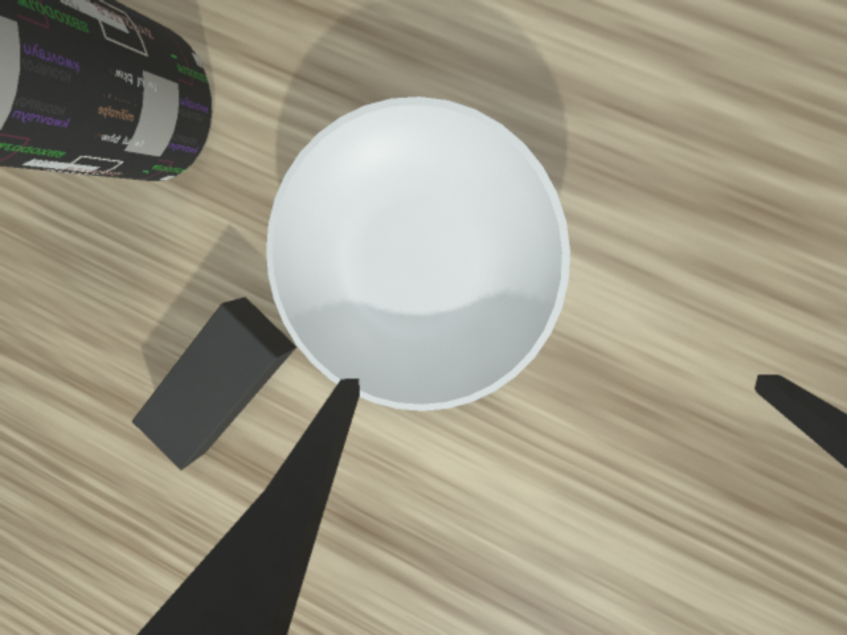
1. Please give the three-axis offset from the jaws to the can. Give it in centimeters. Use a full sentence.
For the jaws to reach the can, they need to travel 15.0 cm left, 6.8 cm up and 8.7 cm forward.
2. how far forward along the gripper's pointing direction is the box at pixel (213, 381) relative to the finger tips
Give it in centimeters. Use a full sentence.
The approach-axis offset between the TCP and the box is 11.0 cm.
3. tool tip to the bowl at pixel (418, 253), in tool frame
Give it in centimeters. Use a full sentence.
Seen from the gripper's frame, the fingertips reach the bowl by moving 3.7 cm left, 0.1 cm up and 12.0 cm forward.
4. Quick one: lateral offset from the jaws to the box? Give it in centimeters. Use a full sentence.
The lateral offset of the box from the gripper fingertips is 14.0 cm left.
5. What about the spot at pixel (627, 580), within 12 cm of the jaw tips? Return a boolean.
false
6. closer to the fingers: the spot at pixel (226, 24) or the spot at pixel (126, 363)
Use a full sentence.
If you compare the spot at pixel (226, 24) and the spot at pixel (126, 363), the one nearest the gripper jaws is the spot at pixel (226, 24).
